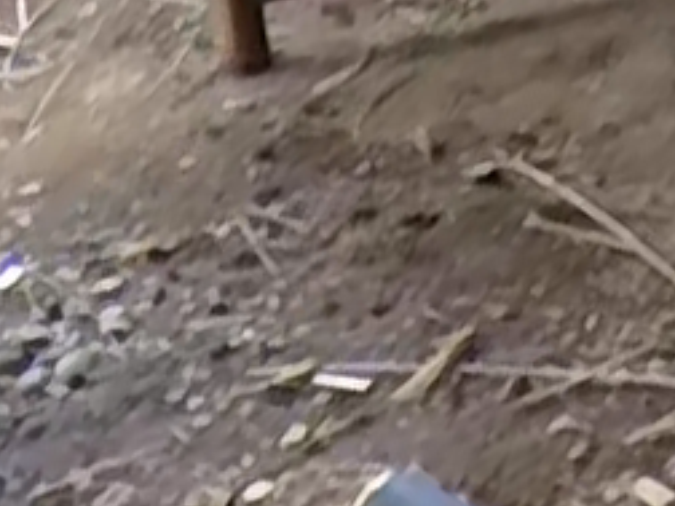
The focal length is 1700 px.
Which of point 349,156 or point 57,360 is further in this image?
point 349,156

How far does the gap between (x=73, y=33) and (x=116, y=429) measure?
31.03 inches

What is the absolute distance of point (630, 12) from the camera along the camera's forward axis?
5.569 ft

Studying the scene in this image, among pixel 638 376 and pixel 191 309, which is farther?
pixel 191 309

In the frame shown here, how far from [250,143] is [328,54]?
25.6cm

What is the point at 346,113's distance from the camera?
62.44 inches

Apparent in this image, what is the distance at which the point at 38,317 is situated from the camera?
4.348 feet

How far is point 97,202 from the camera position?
1513 mm

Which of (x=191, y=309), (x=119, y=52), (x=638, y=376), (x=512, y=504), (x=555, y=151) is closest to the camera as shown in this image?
(x=512, y=504)

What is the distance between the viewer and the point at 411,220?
4.627ft

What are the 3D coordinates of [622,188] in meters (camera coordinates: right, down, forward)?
(0.230, -0.052, 1.394)

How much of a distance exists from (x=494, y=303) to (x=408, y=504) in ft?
1.130

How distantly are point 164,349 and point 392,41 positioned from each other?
0.627 m

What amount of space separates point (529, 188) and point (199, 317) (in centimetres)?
30.6

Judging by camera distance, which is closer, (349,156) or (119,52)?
(349,156)

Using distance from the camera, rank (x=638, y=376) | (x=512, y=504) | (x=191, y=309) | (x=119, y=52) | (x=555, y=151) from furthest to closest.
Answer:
(x=119, y=52) → (x=555, y=151) → (x=191, y=309) → (x=638, y=376) → (x=512, y=504)

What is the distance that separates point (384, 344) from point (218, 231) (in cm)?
25.6

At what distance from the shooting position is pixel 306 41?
1798 millimetres

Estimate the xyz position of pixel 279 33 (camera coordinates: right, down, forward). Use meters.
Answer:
(-0.061, -0.233, 1.809)

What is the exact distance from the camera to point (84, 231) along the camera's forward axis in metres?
1.456

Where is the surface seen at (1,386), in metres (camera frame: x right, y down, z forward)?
(-0.246, 0.098, 1.233)

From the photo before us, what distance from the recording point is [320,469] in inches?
43.39

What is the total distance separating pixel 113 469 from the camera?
1.133 metres
